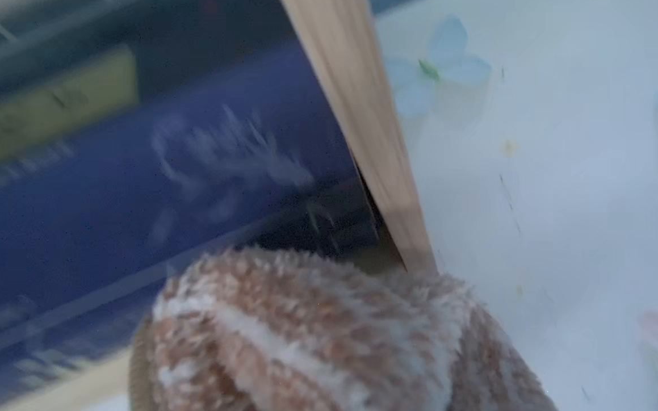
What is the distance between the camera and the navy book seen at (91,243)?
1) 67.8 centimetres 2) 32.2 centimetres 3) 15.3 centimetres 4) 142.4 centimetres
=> 3
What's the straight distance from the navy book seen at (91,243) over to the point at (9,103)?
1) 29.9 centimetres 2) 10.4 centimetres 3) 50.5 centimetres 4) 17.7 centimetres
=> 2
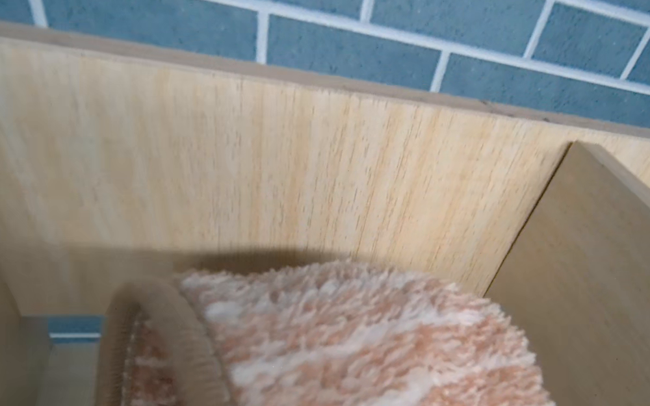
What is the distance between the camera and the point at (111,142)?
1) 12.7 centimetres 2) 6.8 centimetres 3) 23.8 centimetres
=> 1
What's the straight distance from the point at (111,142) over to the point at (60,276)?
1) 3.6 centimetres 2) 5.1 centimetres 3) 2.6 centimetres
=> 2
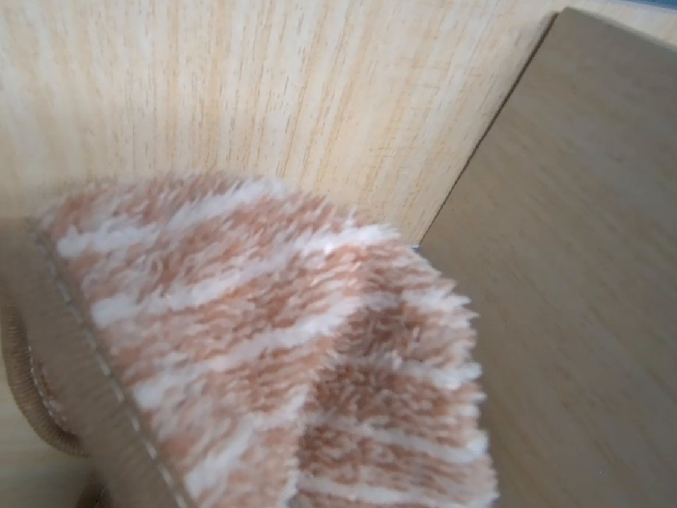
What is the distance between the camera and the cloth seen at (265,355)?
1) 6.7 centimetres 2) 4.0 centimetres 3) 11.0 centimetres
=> 1
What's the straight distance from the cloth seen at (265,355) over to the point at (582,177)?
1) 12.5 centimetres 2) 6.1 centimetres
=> 1
